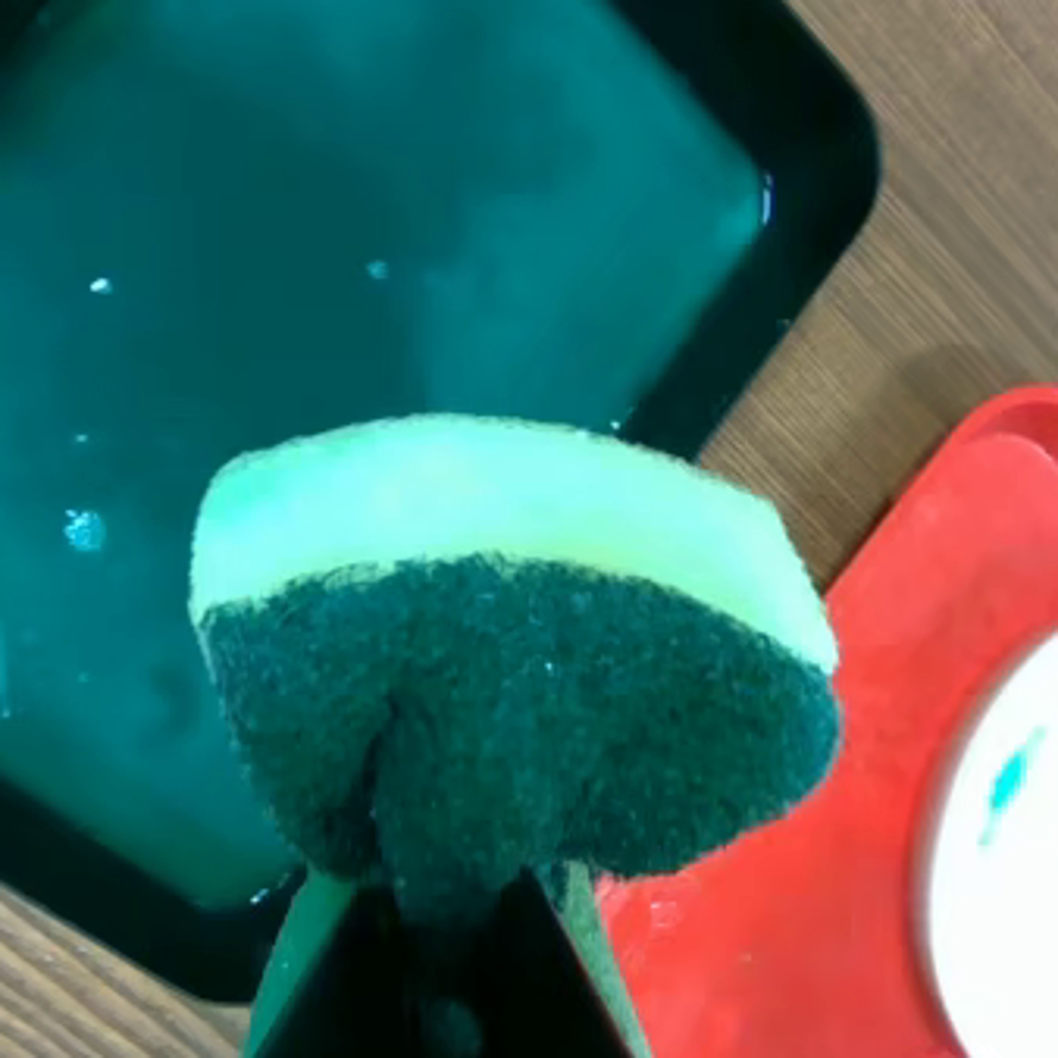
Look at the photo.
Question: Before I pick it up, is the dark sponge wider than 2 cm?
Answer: yes

